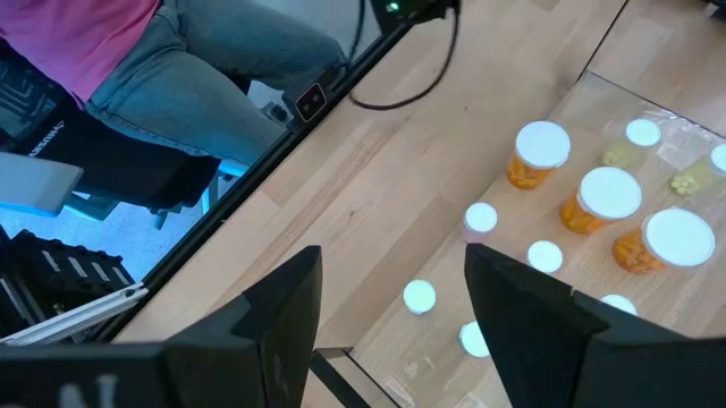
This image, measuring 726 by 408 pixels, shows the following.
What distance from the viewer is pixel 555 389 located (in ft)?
0.217

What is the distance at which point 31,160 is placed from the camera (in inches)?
25.25

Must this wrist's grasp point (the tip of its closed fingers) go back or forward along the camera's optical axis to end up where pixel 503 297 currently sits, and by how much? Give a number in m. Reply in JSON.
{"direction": "back", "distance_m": 0.026}

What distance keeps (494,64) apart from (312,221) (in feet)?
1.042

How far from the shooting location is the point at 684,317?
1.156ft

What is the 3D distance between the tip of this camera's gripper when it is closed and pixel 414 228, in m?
0.326

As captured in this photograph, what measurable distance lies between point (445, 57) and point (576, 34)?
0.568ft

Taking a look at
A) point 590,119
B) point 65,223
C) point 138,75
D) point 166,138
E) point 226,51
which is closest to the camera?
point 590,119

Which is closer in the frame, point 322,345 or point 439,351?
point 439,351

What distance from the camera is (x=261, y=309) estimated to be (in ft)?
0.224

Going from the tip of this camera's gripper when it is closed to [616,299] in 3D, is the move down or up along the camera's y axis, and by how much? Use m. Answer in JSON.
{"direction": "down", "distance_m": 0.054}

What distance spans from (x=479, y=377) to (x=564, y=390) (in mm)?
299

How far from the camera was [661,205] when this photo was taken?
1.155 ft

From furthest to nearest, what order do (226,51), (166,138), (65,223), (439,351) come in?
1. (65,223)
2. (226,51)
3. (166,138)
4. (439,351)

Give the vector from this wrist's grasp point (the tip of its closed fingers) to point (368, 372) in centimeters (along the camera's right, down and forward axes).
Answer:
(-0.4, 13.9, 23.5)

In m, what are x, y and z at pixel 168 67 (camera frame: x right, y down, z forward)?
(-0.405, -0.286, 0.768)

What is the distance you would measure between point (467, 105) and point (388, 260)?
0.736ft

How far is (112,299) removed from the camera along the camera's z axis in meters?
0.445

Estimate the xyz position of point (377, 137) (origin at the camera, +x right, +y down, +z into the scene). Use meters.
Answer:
(0.020, -0.086, 0.483)

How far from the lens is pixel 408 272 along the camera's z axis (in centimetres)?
41.4

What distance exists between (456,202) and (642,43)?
1.047 ft

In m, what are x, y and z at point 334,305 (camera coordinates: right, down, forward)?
(-0.031, 0.115, 0.416)

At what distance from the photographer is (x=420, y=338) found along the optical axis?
347 mm

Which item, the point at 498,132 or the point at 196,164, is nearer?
the point at 498,132

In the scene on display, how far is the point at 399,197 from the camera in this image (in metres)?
0.447

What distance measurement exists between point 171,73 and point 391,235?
631 mm
